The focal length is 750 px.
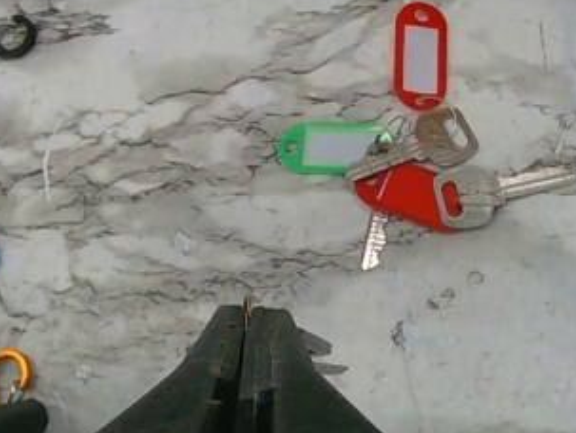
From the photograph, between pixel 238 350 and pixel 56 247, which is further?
pixel 56 247

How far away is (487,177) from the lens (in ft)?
0.942

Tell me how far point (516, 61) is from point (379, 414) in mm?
150

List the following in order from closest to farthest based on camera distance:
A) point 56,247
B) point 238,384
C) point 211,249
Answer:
point 238,384 < point 211,249 < point 56,247

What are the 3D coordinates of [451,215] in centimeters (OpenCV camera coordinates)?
(6.2, 0.0, 28.5)

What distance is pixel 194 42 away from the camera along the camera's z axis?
34.6 centimetres

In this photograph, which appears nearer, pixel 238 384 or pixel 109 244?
pixel 238 384

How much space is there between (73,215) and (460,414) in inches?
7.35

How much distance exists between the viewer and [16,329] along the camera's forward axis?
32.5 cm

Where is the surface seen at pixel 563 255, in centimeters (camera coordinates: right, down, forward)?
(10.1, 1.4, 27.5)

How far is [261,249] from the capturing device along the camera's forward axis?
0.307 meters

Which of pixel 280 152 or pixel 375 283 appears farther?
pixel 280 152

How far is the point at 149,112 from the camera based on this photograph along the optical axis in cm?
34.1

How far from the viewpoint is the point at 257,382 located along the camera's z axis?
0.332 feet

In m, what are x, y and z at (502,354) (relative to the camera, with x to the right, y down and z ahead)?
(0.078, 0.050, 0.270)

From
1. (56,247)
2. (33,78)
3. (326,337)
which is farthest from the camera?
(33,78)

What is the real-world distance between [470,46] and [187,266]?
0.488 feet

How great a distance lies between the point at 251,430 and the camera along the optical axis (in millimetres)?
86

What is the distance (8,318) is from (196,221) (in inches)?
3.75

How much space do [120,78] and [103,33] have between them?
2.9cm

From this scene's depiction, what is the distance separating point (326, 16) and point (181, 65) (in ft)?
0.228

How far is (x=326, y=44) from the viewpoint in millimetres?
328

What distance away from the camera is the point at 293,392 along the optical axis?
0.098m
